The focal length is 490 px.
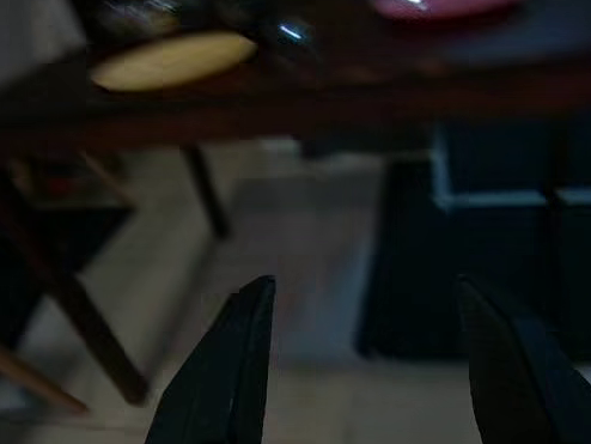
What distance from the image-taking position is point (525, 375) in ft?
0.24

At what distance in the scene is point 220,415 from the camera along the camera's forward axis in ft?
0.23

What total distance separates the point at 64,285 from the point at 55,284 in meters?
0.01

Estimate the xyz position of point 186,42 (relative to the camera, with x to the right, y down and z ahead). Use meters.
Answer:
(-0.177, -0.291, 0.800)

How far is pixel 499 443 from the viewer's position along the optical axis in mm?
84

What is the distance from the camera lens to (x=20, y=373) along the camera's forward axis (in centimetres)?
101.6

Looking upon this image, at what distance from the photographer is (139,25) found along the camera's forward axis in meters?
0.81

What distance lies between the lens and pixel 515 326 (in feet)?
0.26

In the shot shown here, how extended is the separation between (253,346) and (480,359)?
43 millimetres

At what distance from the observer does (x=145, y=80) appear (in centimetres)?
66.2

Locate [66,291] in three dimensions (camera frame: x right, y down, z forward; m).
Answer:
(-0.426, 0.129, 0.919)

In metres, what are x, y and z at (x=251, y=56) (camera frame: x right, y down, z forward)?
(-0.063, -0.239, 0.709)

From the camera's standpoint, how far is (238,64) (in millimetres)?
693

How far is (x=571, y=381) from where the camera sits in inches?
2.82

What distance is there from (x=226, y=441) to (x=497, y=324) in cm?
4.9
